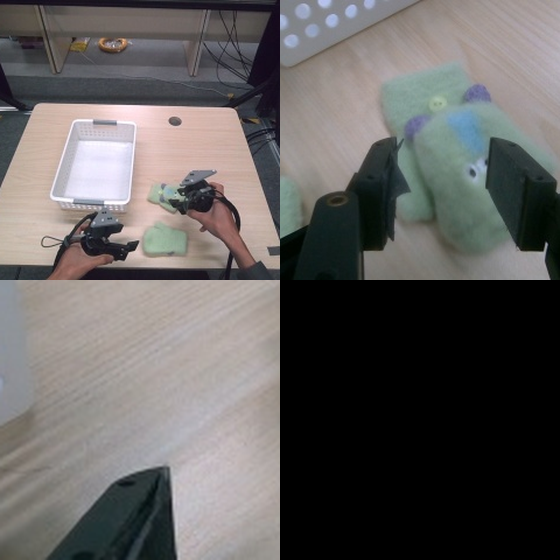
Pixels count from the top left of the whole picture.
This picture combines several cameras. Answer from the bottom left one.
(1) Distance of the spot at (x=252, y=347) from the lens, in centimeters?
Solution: approximately 18.6 centimeters
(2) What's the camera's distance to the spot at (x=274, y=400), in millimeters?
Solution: approximately 173 millimeters
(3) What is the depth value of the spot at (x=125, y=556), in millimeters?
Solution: approximately 78 millimeters
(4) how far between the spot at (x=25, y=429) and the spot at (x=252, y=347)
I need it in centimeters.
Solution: approximately 8.0 centimeters
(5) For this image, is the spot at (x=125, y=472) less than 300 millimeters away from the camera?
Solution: yes
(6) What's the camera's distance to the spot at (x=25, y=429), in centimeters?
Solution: approximately 16.3 centimeters
